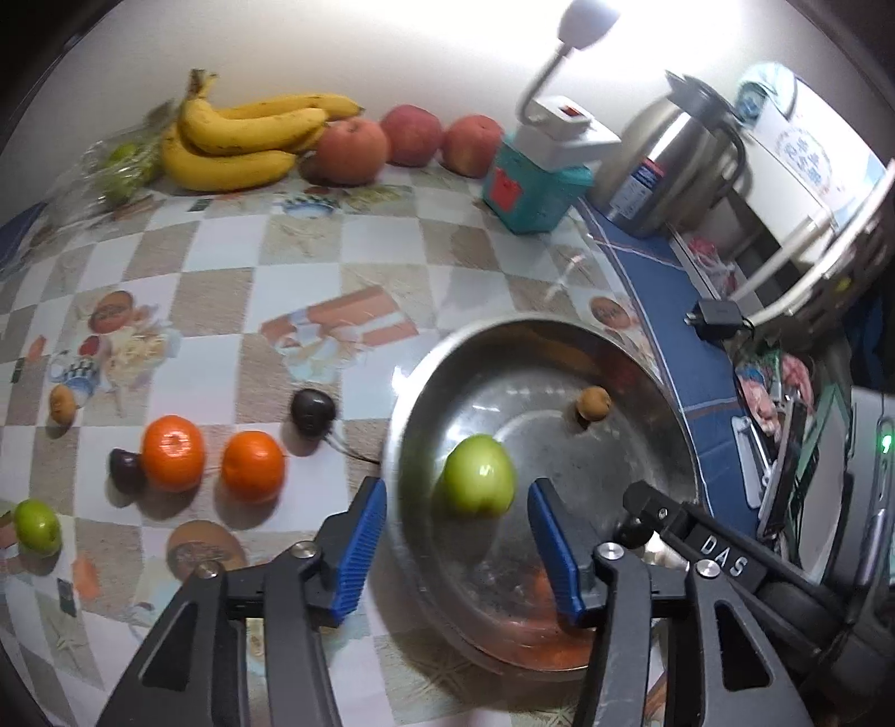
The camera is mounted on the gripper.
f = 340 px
- From which side of the photo should a sideways-moving cover start so that the kettle stays visible longer than the green fruit at pixel (476, 483), right or left? Answer in JSON.
- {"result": "left"}
- Pulling a string tight with the kettle as the anchor and the green fruit at pixel (476, 483) as the far end, which way does it stretch in the image, left or right? Answer in JSON.
- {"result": "left"}
- Suppose the image is rotated 180 degrees. Which of the green fruit at pixel (476, 483) or the kettle would end up nearer the bottom edge? Answer in JSON.
- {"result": "the kettle"}
- If objects were handed over in order from the top of the image to the bottom, which of the kettle or the green fruit at pixel (476, 483) would be handed over last? Answer in JSON.
- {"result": "the green fruit"}
- Is it false that the green fruit at pixel (476, 483) is closer to the camera than the kettle? Answer in JSON.
- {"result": "no"}
- If the green fruit at pixel (476, 483) and the kettle were towed in a line straight toward the camera, would the kettle be in front? Answer in JSON.
- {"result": "no"}
